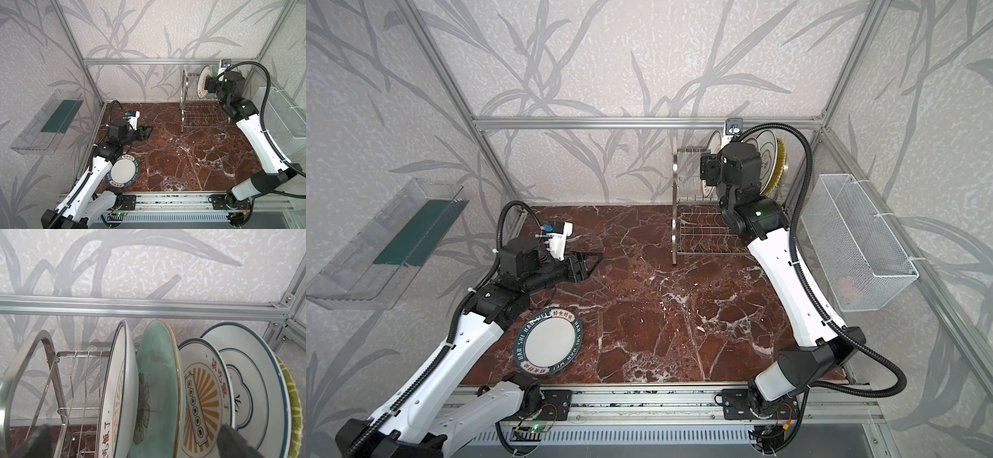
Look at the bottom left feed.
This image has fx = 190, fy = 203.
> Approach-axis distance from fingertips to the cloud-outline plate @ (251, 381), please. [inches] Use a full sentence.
For the fingertips to be even with the cloud-outline plate @ (251, 381), the arm must advance 5 inches.
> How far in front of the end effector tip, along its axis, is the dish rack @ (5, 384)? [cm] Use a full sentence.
Ignoring sideways offset, the dish rack @ (5, 384) is ahead of the fingertips along the gripper's axis by 9 centimetres.
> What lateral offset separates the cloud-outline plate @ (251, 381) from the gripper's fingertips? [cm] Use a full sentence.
The horizontal offset in the image from the tool tip to the cloud-outline plate @ (251, 381) is 14 centimetres right.
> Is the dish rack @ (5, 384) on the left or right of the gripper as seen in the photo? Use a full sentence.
Compared with the jaws, the dish rack @ (5, 384) is off to the left.
